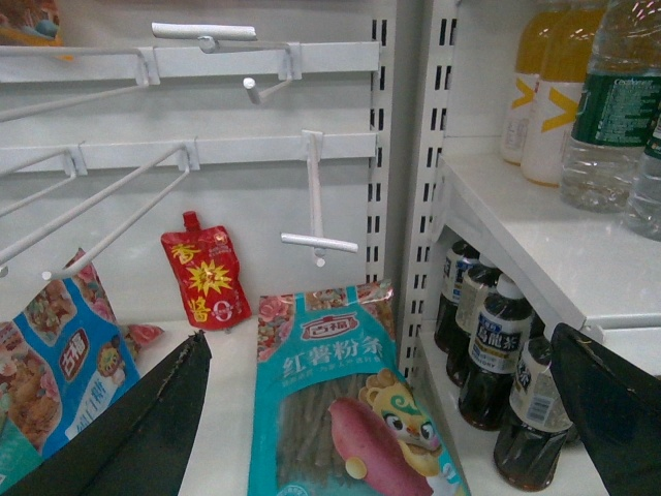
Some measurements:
**Before grasping the dark green label at pixel (618,105), what lateral and vertical alignment move is needed? Answer in a sentence.**
The end effector points straight at the dark green label at pixel (618,105) after shifting 0.215m right and 0.008m up.

**What's the z-distance of the dark green label at pixel (618,105) from the camera? Answer in a sentence.**
From the look of it, the dark green label at pixel (618,105) is 0.328m from the camera.

